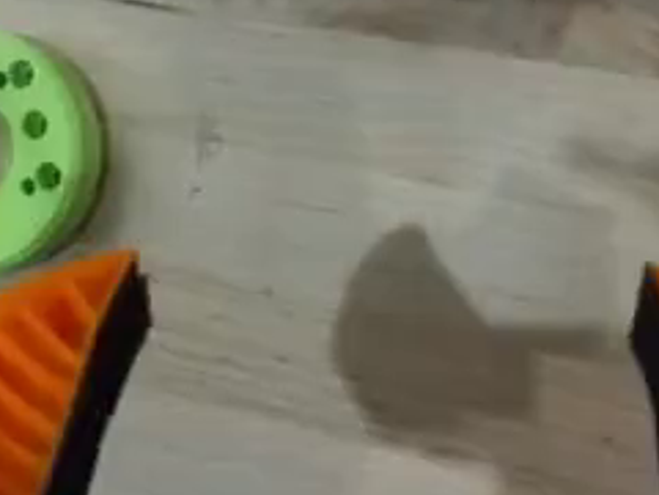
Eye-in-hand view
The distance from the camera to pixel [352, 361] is 34.8 centimetres.
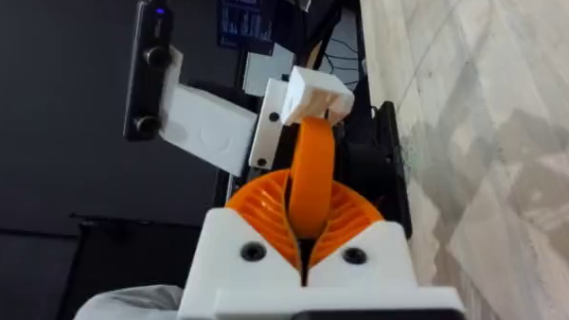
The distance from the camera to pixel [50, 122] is 156.5 centimetres.
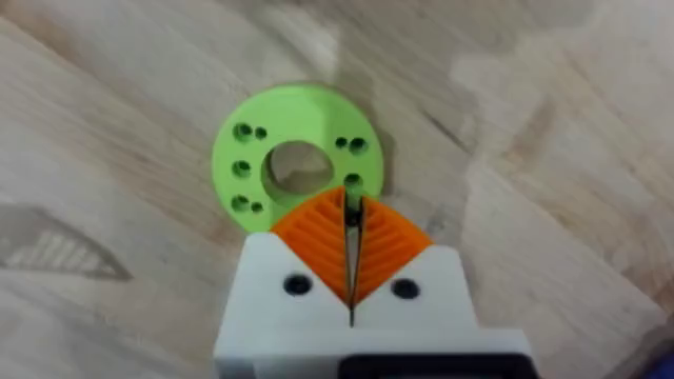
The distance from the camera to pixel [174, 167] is 22.0 centimetres.
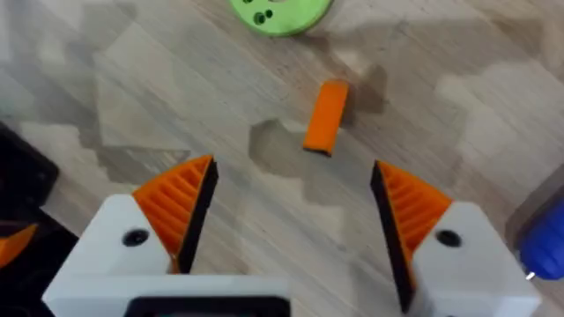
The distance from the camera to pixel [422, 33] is 26.0 centimetres.
